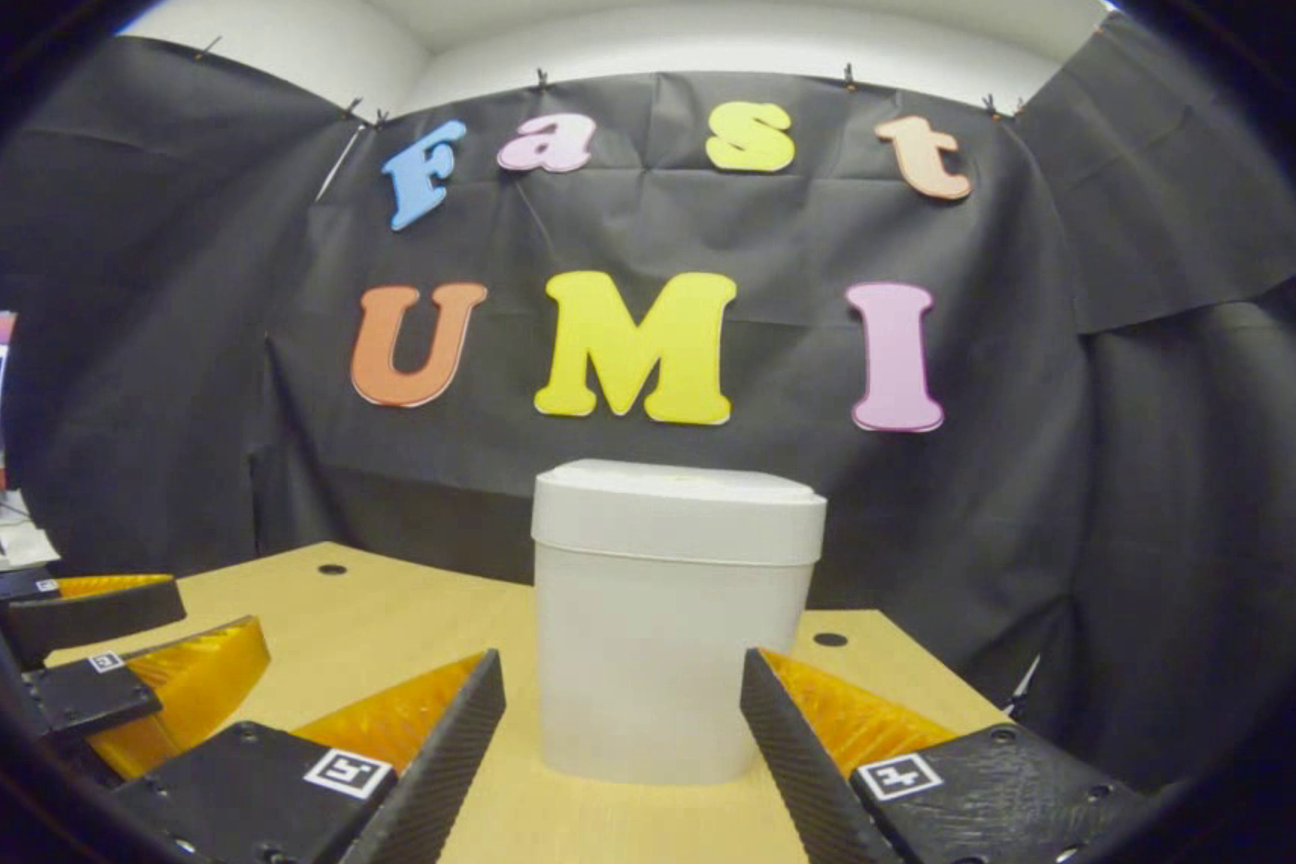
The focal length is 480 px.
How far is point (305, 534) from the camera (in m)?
0.918
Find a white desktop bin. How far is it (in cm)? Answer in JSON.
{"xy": [678, 547], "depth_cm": 28.6}
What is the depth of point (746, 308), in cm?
81.8
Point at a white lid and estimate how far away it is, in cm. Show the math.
Location: (631, 510)
Edge pixels: (533, 501), (822, 524)
Size in the image = √((822 - 533)² + (524 - 501)²) = 290 px
Physical size ≈ 18.3 cm
Distance from the camera = focal length · physical size / size in the image = 480 · 18.3 / 290 = 30.3 cm
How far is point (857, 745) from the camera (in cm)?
8.1
